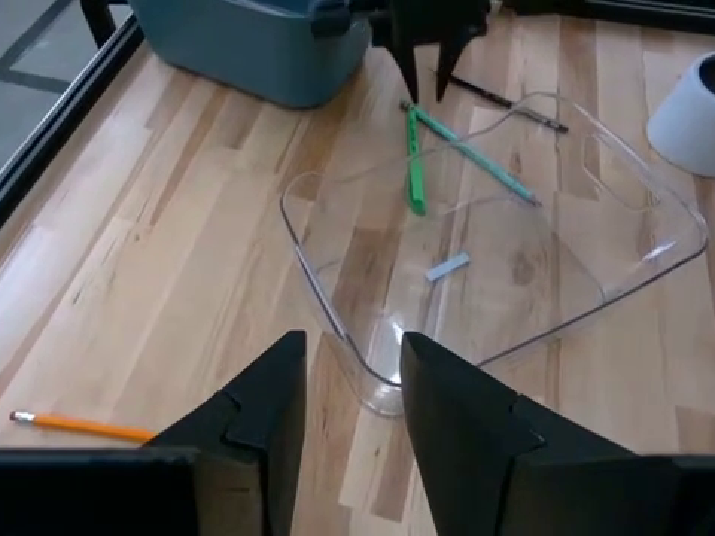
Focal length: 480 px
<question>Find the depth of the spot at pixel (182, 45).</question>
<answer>20.2 inches, roughly.</answer>
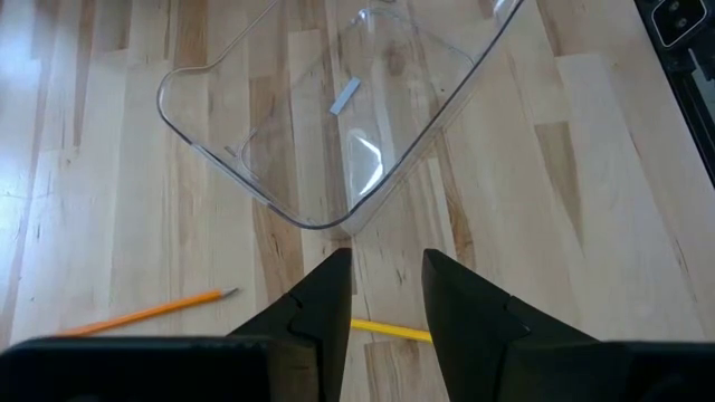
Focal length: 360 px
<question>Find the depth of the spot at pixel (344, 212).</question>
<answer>13.0 inches, roughly.</answer>
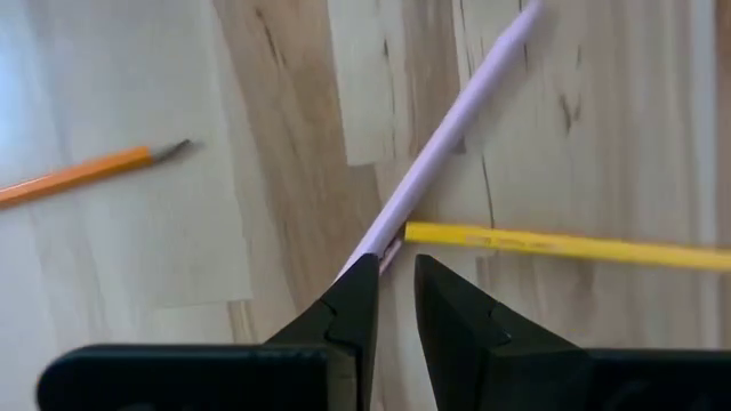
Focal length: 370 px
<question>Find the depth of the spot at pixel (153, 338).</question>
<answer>6.0 inches, roughly.</answer>
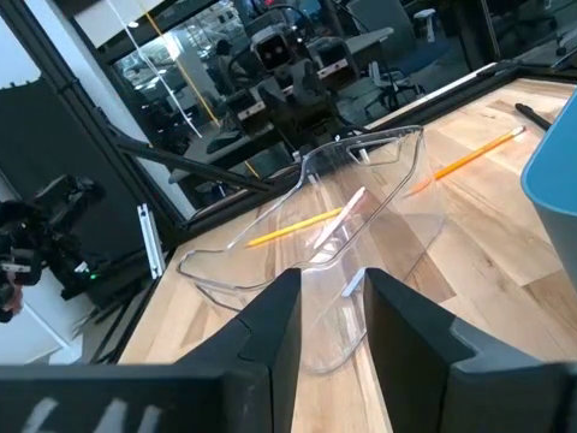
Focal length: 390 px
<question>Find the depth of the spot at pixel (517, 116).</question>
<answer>22.2 inches, roughly.</answer>
